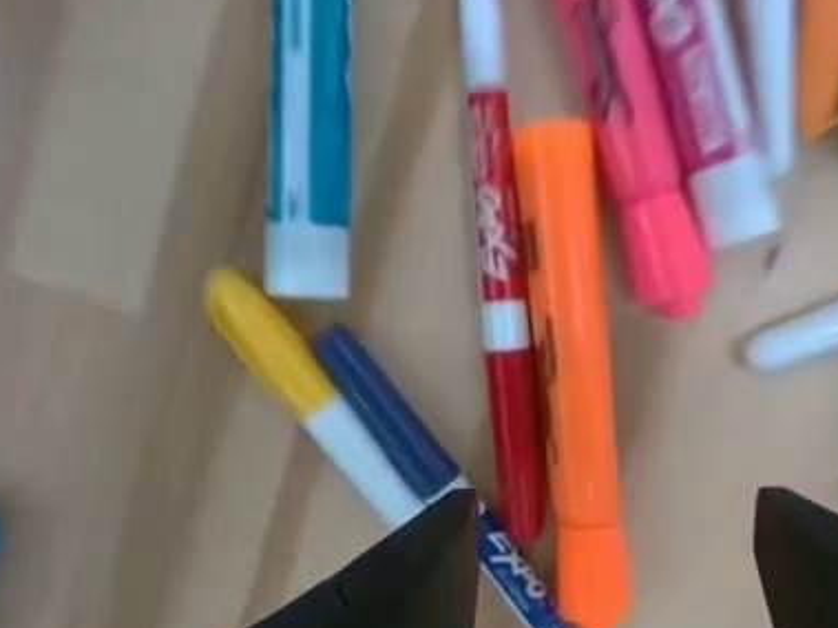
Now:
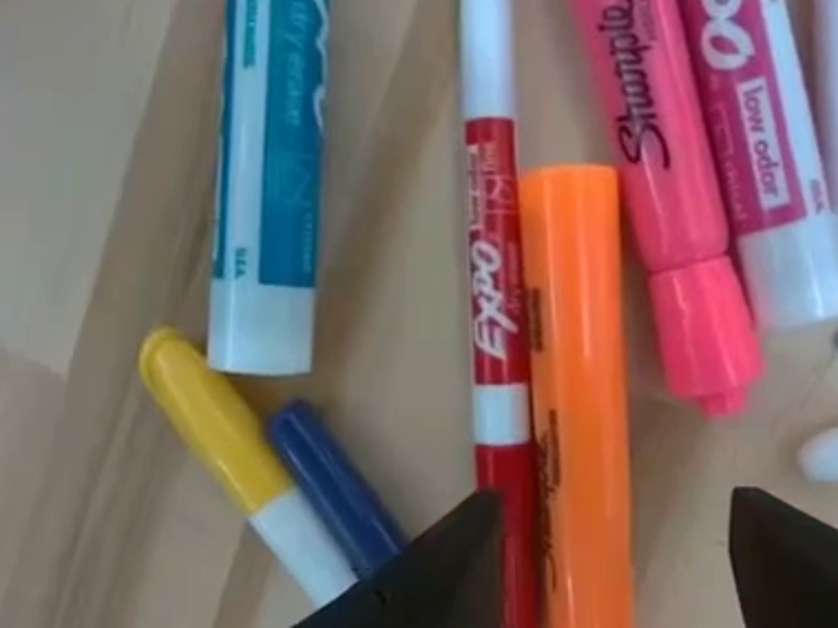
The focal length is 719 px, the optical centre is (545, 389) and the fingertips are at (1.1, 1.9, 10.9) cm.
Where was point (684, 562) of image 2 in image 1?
[661, 442]
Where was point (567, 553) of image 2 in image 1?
[564, 435]
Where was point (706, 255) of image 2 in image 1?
[663, 190]
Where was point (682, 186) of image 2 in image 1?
[642, 136]
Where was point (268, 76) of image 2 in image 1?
[311, 58]
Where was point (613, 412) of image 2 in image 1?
[597, 321]
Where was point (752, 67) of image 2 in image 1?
[693, 40]
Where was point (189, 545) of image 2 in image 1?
[254, 447]
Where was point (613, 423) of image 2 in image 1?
[597, 331]
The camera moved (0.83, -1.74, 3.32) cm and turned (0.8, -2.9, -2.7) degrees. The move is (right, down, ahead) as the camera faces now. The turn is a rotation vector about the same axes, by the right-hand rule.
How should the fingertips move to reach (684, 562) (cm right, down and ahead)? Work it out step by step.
Match in image 1: (661, 442)
Lens distortion: small
With the camera's turn undone = (661, 442) rotated by (-0.8, 2.9, 2.7) degrees = (696, 459)
Disparity in y = 459 − 562 = -103 px
Pixels from centre = 459 − 389 = 70 px
Depth = (focal length × move down − pixels from centre × move ahead) / disparity = (719 × (-1.74) − 70 × 3.32) / (-103) = (-1251.06 − 232.4) / (-103) = -1483.46 / (-103) = 14.4 cm
Right of the camera = (x − centre x) × depth / focal length = (684 − 545) × 14.4 / 719 = 2.8 cm
Down from the camera = (y − centre y) × depth / focal length = (562 − 389) × 14.4 / 719 = 3.5 cm
Offset = (right, down, depth) − fingertips = (2.8, 3.5, 14.4) − (1.1, 1.9, 10.9) = (1.7, 1.6, 3.5) cm
Is that point where the fingertips would close? no
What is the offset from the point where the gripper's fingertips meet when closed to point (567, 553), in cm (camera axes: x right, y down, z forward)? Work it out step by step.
Match in image 1: (564, 435)
Lens distortion: small
With the camera's turn undone = (564, 435) rotated by (-0.8, 2.9, 2.7) degrees = (598, 447)
Disparity in y = 447 − 553 = -106 px
Pixels from centre = 447 − 389 = 58 px
Depth = (focal length × move down − pixels from centre × move ahead) / disparity = (719 × (-1.74) − 58 × 3.32) / (-106) = (-1251.06 − 192.56) / (-106) = -1443.62 / (-106) = 13.6 cm
Right of the camera = (x − centre x) × depth / focal length = (567 − 545) × 13.6 / 719 = 0.4 cm
Down from the camera = (y − centre y) × depth / focal length = (553 − 389) × 13.6 / 719 = 3.1 cm
Offset = (right, down, depth) − fingertips = (0.4, 3.1, 13.6) − (1.1, 1.9, 10.9) = (-0.7, 1.2, 2.7) cm
Is that point where the fingertips would close? no
